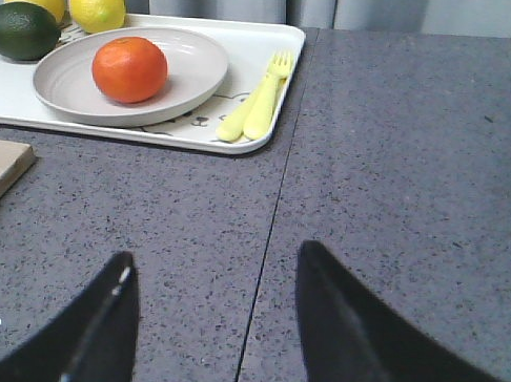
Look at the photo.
(1) Tell me how far into the scene the orange at pixel (129,69) sits, measured from the camera. Use meters. Answer in a sentence.
Solution: The camera is 0.476 m from the orange at pixel (129,69).
(2) is the orange at pixel (129,69) on the gripper's right side
Write 1 for yes and 0 for no.
Solution: 0
(3) Looking at this frame, how far are the fingertips from the fork at pixel (259,120) in meters? Answer in a sentence.
Solution: The fingertips are 0.356 m from the fork at pixel (259,120).
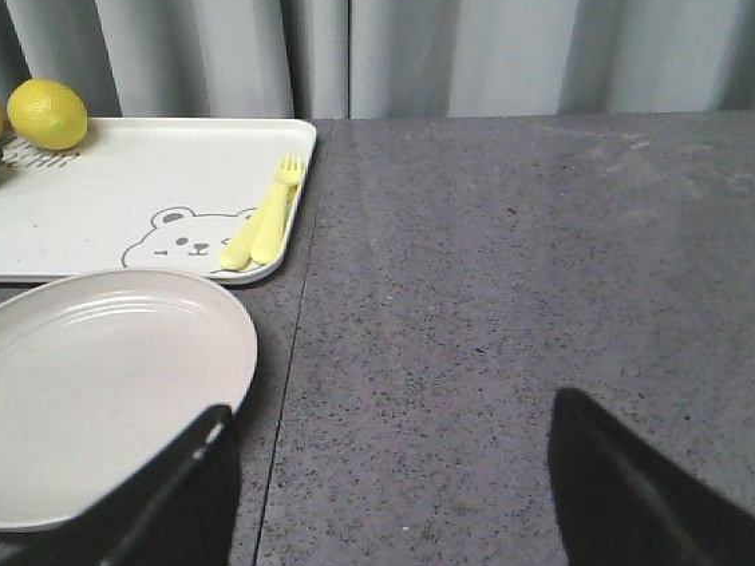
(4) Tell me how far into the scene the plate at pixel (90,368) sits, measured from the camera. Use meters. Answer in a sentence.
Solution: The camera is 0.425 m from the plate at pixel (90,368).
(5) is the plate at pixel (90,368) on the gripper's right side
Write 1 for yes and 0 for no.
Solution: 0
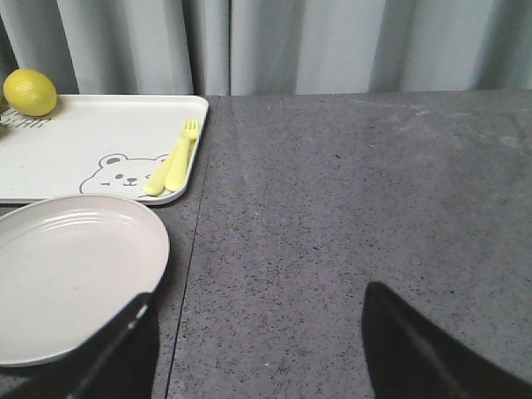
(6) Tell me how far into the scene the fork at pixel (169,176) sits, measured from the camera. Use meters. Answer in a sentence.
Solution: The camera is 0.516 m from the fork at pixel (169,176).
(7) is the fork at pixel (169,176) on the gripper's right side
Write 1 for yes and 0 for no.
Solution: 0
